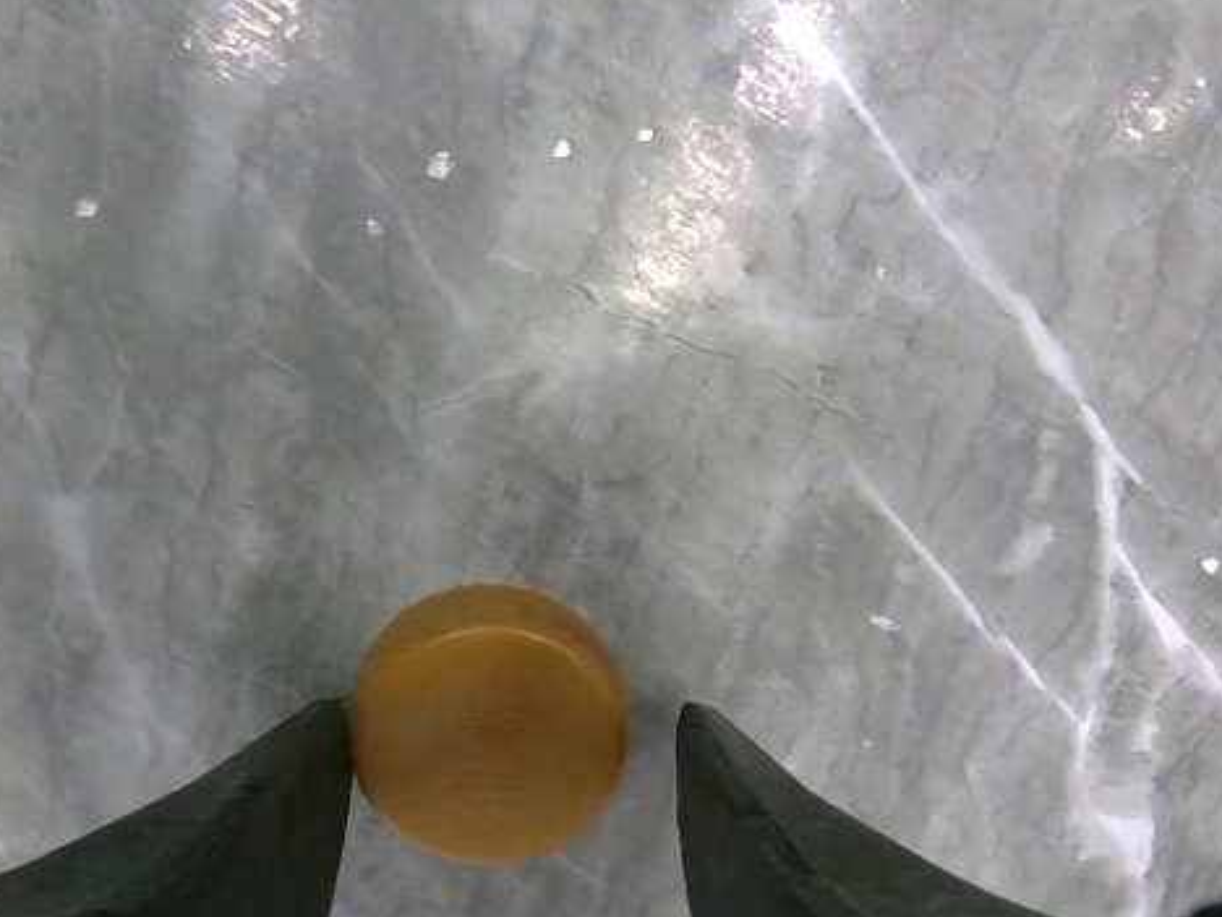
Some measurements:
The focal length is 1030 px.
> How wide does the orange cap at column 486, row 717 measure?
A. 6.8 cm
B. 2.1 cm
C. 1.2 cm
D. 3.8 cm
D
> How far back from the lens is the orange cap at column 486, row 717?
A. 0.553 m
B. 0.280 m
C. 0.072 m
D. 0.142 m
D
